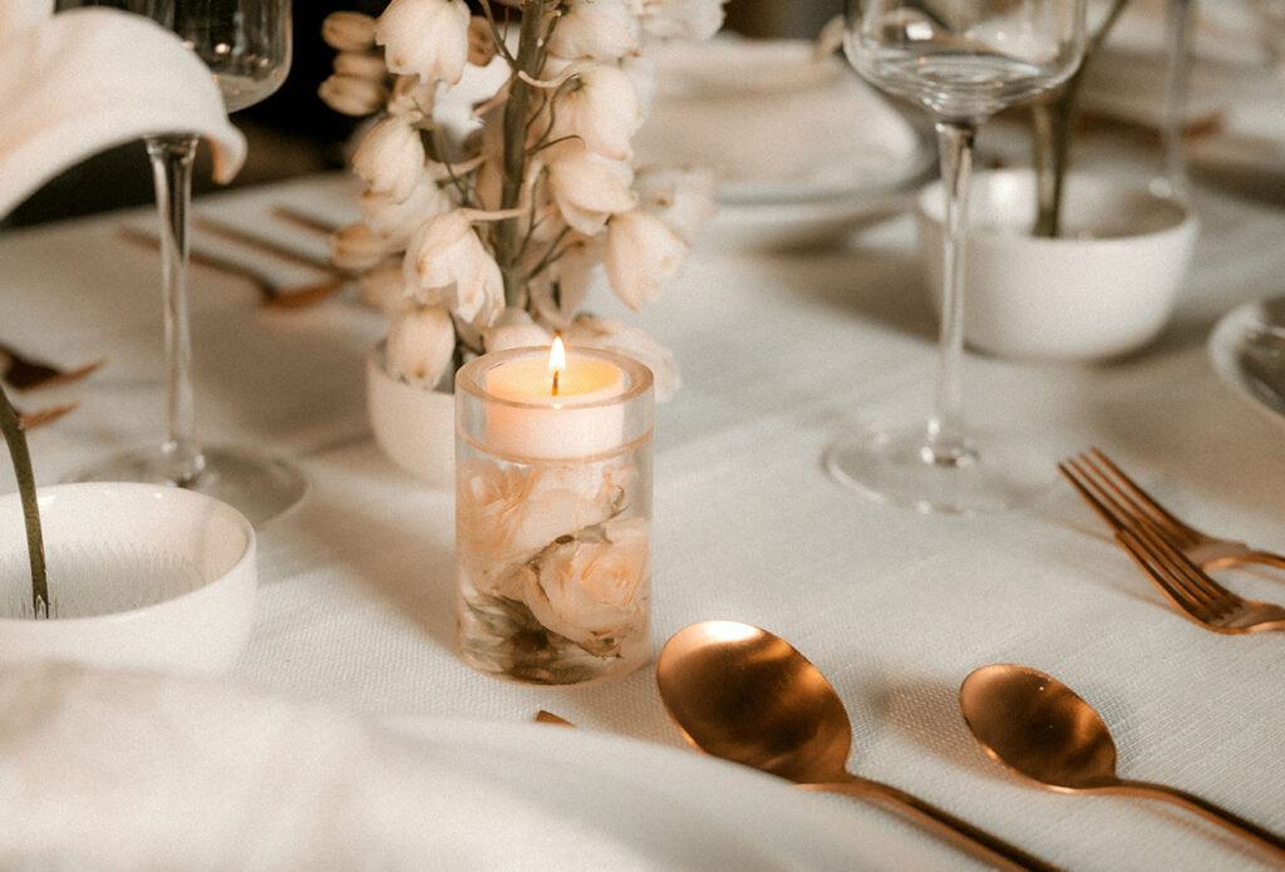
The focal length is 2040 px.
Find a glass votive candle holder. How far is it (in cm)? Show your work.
Location: (552, 515)
Edge pixels: (547, 348), (555, 683)
Apparent span = sqrt((555 - 547)^2 + (683 - 348)^2) = 335 px
True span: about 9.3 cm
Depth = focal length * true span / apparent span = 2040 * 9.3 / 335 = 56.6 cm
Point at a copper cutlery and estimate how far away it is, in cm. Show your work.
Location: (251, 274)
Edge pixels: (119, 232), (330, 296)
Apparent span = sqrt((330 - 119)^2 + (296 - 232)^2) = 220 px
True span: about 9.2 cm
Depth = focal length * true span / apparent span = 2040 * 9.2 / 220 = 85.3 cm
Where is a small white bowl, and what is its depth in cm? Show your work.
Location: (1066, 270)
Edge pixels: (921, 260), (1183, 272)
Apparent span = sqrt((1183 - 921)^2 + (272 - 260)^2) = 262 px
True span: about 10.1 cm
Depth = focal length * true span / apparent span = 2040 * 10.1 / 262 = 78.6 cm
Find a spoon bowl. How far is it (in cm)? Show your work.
Location: (754, 700)
Edge pixels: (664, 646), (847, 757)
Apparent span = sqrt((847 - 664)^2 + (757 - 646)^2) = 214 px
True span: about 5.8 cm
Depth = focal length * true span / apparent span = 2040 * 5.8 / 214 = 55.3 cm
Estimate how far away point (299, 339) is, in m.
0.815
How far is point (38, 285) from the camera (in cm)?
85.6
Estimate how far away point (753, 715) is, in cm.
54.6
